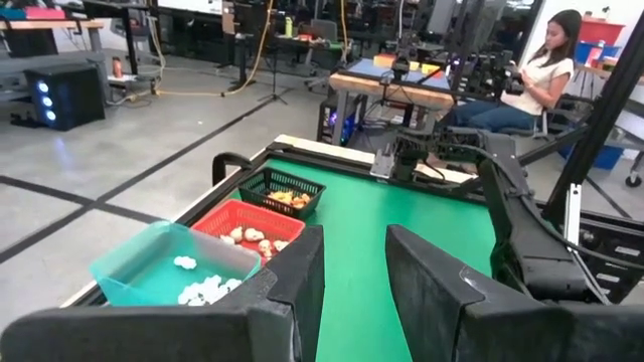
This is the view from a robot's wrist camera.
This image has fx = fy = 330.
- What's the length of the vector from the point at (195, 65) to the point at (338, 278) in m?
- approximately 5.63 m
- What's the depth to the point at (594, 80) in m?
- approximately 3.46 m
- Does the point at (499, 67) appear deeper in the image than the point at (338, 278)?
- yep
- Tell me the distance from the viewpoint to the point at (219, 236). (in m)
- approximately 0.56 m
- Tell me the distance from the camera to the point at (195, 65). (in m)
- approximately 5.30 m
